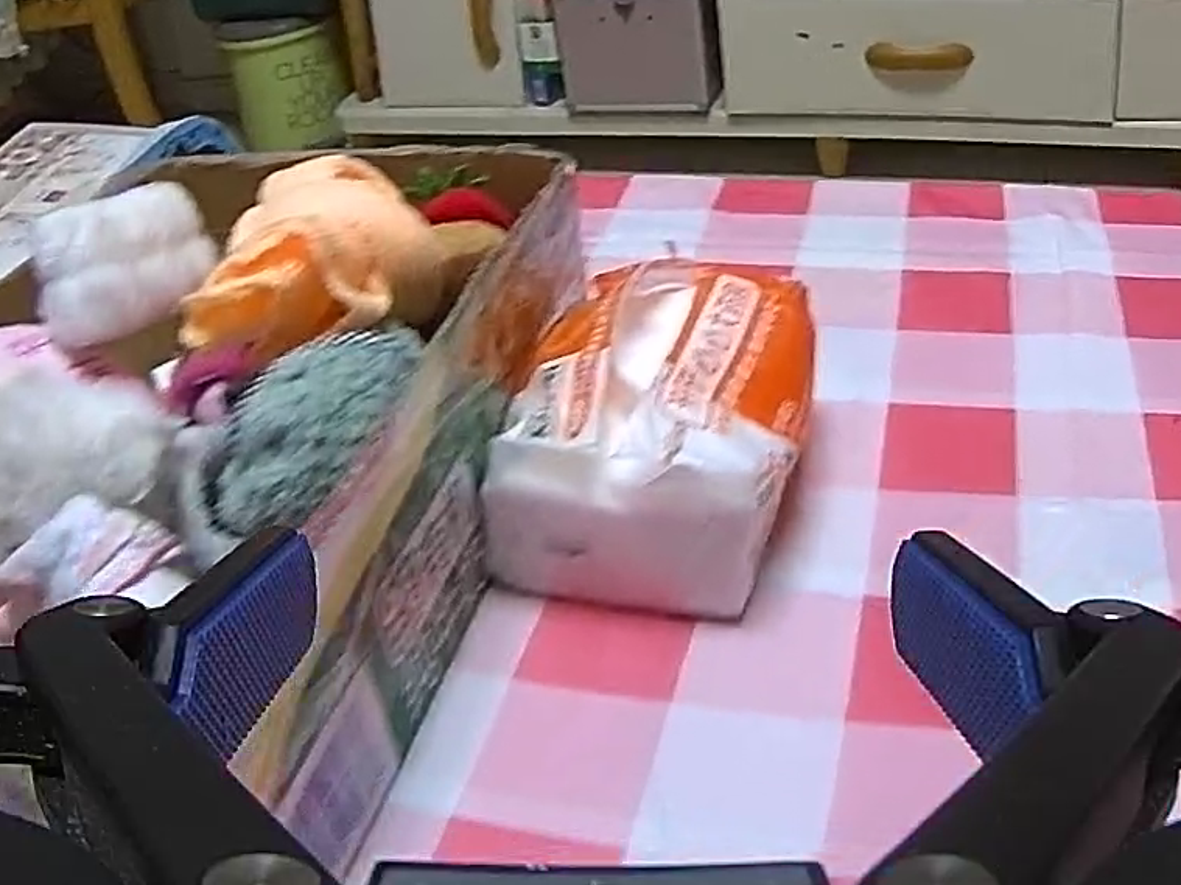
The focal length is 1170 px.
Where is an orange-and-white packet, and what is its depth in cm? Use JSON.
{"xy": [648, 447], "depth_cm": 32.8}
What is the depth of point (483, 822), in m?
0.29
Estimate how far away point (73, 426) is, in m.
0.29
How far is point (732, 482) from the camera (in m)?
0.32
